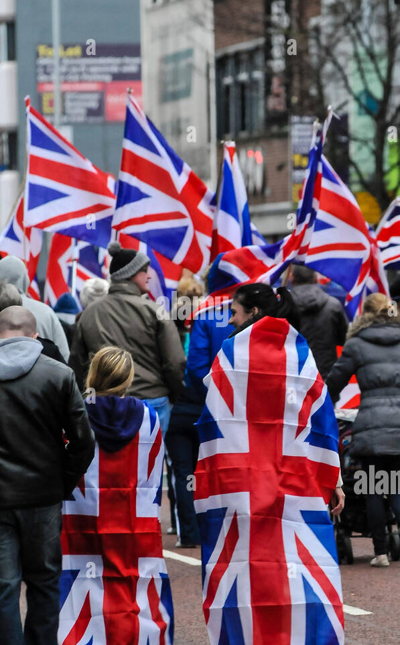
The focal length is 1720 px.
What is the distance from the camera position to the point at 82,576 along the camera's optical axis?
776cm

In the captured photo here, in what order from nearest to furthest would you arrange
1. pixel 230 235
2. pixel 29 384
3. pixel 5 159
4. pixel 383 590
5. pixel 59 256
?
pixel 29 384
pixel 383 590
pixel 230 235
pixel 59 256
pixel 5 159

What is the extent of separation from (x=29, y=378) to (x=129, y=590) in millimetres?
1124

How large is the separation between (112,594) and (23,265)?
11.9ft

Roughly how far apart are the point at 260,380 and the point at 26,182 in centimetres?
855

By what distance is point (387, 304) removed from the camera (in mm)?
11867

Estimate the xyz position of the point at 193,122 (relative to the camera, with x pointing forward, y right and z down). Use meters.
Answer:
(50.35, -0.20, -5.86)

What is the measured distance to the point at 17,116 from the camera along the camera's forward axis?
180ft

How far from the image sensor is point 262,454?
783 centimetres

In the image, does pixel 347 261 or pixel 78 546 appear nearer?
pixel 78 546

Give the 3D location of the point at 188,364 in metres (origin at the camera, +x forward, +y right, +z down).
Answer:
(11.82, -0.08, 0.29)

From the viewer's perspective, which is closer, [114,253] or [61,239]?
[114,253]

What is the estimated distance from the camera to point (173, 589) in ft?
35.3

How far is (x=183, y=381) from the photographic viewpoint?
12.0 meters

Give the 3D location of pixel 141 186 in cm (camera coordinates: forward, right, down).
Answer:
(1561, -53, -123)

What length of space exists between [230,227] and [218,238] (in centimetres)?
15

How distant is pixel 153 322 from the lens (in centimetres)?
1195

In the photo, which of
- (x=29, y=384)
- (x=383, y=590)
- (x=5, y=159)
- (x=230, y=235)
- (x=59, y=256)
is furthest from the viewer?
(x=5, y=159)

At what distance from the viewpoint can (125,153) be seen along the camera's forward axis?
51.4 ft

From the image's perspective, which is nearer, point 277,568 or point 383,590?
point 277,568

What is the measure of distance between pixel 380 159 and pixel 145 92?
2393cm

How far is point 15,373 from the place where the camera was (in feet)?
24.0

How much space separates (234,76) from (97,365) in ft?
135
